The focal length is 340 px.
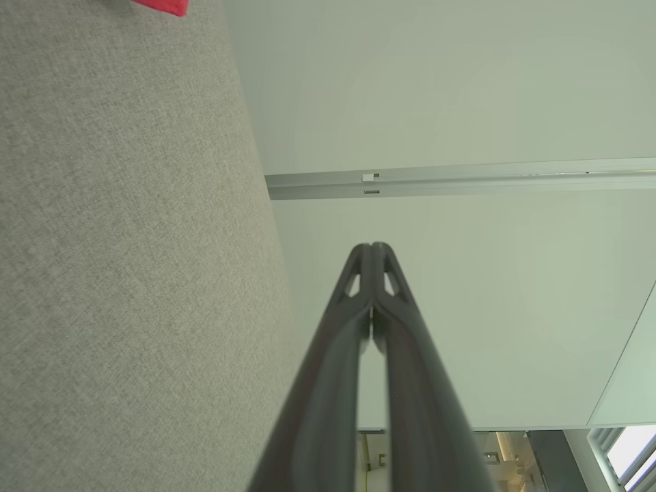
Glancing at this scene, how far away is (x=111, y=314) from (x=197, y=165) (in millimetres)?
126

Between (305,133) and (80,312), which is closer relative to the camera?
(80,312)

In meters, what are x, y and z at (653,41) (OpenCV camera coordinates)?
(0.540, -0.341, 0.468)

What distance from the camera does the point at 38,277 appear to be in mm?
149

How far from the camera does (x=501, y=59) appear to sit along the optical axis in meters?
0.535

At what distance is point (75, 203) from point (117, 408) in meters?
0.111

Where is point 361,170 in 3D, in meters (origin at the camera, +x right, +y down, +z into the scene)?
(0.073, -0.164, 0.708)

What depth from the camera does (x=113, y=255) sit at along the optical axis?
0.186 m

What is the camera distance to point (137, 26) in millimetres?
199

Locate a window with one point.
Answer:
[633, 444]

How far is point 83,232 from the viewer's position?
0.168m

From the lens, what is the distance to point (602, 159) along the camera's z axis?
0.596 metres

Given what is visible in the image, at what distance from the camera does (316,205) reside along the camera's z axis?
2.587 ft

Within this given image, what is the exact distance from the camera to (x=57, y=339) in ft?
0.515

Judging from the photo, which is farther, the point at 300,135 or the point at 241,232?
the point at 300,135

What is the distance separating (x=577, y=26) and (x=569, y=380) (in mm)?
971

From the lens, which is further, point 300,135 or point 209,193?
point 300,135

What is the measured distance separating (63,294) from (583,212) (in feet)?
2.757
